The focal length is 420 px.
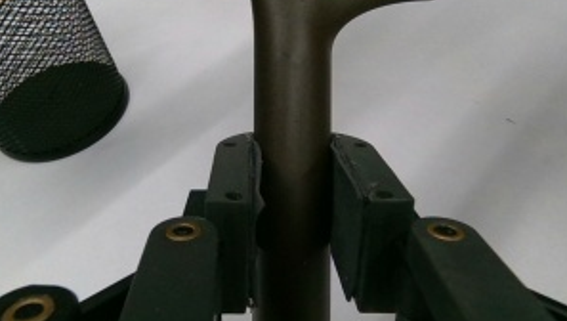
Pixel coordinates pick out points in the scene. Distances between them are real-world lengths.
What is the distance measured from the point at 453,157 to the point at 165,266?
17.6 centimetres

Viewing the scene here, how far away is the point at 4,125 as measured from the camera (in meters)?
0.205

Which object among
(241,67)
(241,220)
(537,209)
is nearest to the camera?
(241,220)

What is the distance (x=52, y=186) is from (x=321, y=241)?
0.179 meters

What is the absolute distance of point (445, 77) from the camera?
242mm

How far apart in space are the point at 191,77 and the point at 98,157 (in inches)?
3.03

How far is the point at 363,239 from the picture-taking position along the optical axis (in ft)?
0.254

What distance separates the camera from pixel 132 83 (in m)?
0.262

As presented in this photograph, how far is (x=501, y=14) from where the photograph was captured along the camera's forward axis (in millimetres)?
277

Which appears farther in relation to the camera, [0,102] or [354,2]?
[0,102]

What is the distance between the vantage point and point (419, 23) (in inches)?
10.91

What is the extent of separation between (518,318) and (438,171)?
0.505ft

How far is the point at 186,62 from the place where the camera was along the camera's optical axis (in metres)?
0.271

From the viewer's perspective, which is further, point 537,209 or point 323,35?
point 537,209

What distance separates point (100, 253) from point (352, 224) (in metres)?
0.146

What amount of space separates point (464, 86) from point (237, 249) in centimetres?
20.5

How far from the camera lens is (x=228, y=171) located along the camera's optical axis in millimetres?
80

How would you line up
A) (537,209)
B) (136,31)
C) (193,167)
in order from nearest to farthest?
(537,209), (193,167), (136,31)

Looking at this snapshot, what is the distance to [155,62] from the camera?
0.274m

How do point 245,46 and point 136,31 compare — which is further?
point 136,31

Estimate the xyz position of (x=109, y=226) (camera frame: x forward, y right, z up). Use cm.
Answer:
(19.4, -8.4, -3.2)

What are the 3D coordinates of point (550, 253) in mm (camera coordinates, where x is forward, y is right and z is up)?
(171, 108, -38)

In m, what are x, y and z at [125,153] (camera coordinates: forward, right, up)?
(0.224, -0.087, 0.004)
